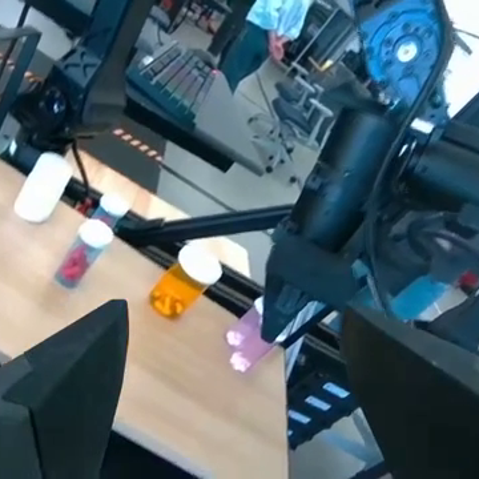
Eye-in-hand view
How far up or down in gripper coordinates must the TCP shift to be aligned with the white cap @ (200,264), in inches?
4 down
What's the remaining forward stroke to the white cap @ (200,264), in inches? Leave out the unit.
11
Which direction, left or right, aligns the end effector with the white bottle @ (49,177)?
left
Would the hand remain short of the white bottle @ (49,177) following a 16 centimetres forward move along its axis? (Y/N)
Y
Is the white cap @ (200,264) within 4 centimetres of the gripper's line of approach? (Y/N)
N
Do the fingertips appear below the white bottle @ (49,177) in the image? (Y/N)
Y
